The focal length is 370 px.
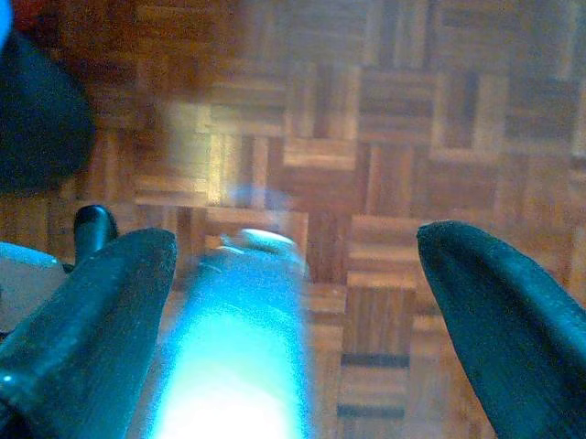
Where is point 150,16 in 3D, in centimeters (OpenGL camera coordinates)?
(-23.5, 32.8, -61.1)

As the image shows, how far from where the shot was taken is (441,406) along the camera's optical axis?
0.695 m

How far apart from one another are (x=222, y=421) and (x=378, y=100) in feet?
2.003

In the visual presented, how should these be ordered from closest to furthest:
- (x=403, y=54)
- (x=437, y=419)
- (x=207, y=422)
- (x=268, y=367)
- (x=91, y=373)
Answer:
(x=91, y=373), (x=207, y=422), (x=268, y=367), (x=403, y=54), (x=437, y=419)

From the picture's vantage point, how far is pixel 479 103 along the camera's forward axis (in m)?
0.639

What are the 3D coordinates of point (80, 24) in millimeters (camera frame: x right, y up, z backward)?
(-351, 316, -611)

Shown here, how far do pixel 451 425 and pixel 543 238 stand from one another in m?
0.389

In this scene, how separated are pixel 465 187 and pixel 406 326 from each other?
27.3 cm

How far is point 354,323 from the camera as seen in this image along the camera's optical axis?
0.676m

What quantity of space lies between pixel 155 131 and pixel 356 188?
1.182 feet

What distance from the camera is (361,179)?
2.134 feet

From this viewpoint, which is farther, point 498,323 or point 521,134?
point 521,134

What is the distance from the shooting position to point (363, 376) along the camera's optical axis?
68.6 cm

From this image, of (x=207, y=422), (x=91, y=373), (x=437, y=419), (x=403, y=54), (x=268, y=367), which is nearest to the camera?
(x=91, y=373)

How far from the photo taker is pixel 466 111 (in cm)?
64.0

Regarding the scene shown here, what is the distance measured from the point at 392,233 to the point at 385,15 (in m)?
0.372

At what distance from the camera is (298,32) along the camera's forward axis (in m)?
0.620

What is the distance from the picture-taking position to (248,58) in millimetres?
622

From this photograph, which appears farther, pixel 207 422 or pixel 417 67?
pixel 417 67

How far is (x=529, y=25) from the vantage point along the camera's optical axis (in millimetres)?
627

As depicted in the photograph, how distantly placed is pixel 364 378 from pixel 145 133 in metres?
0.588

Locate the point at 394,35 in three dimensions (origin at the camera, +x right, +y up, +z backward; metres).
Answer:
(0.170, 0.304, -0.624)

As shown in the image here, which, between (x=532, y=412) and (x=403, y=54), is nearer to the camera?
(x=532, y=412)
